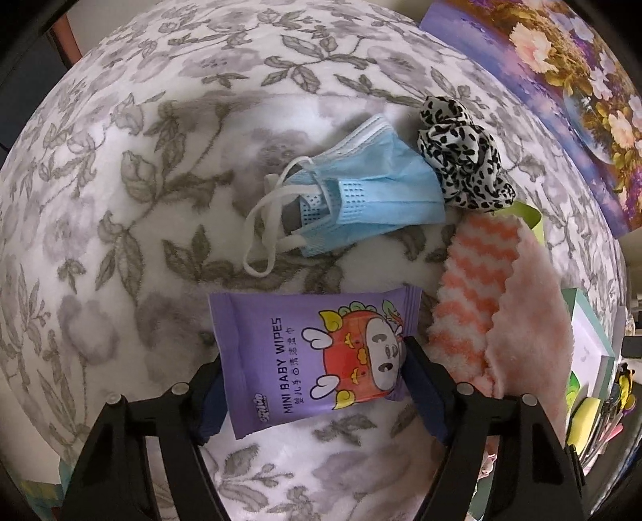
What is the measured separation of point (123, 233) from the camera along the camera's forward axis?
11.7 cm

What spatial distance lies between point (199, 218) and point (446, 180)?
14.7cm

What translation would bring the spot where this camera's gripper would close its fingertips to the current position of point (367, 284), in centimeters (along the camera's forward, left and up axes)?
(0.5, -2.7, 3.0)

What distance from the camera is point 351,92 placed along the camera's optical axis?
0.153 m

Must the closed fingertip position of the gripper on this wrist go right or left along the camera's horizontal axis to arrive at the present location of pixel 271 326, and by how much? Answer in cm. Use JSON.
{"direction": "left", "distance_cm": 1.9}

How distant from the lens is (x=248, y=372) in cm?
9.2

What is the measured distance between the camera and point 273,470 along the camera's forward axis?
11.4 cm

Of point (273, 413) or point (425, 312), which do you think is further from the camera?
point (425, 312)

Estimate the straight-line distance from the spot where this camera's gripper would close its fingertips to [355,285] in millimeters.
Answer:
35

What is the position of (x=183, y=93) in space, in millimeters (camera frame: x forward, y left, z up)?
(134, 109, 146)

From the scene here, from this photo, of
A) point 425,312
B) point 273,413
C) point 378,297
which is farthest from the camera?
point 425,312

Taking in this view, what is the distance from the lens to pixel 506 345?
9.8cm

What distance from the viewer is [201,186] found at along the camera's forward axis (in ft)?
0.418

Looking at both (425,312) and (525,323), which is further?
(425,312)

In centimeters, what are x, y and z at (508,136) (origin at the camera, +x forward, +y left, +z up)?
(17.9, -20.8, 15.3)

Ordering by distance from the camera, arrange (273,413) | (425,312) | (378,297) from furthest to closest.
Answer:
(425,312)
(378,297)
(273,413)

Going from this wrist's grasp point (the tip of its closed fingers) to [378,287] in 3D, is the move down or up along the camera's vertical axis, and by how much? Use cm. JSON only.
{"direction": "up", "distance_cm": 2.8}

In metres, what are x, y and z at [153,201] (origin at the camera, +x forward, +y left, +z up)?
(0.122, 0.102, 0.046)

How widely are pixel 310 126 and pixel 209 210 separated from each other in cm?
8.3

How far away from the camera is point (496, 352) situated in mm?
100

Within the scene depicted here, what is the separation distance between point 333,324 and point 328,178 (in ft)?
0.209

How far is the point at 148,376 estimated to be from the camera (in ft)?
0.363

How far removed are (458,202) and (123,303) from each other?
0.221 m

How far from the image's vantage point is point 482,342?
0.346ft

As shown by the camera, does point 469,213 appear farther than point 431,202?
Yes

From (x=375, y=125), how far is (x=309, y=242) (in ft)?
0.264

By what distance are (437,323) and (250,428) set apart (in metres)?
0.106
